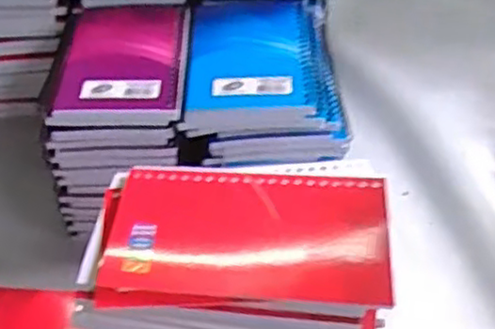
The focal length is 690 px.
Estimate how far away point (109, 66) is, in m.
0.474
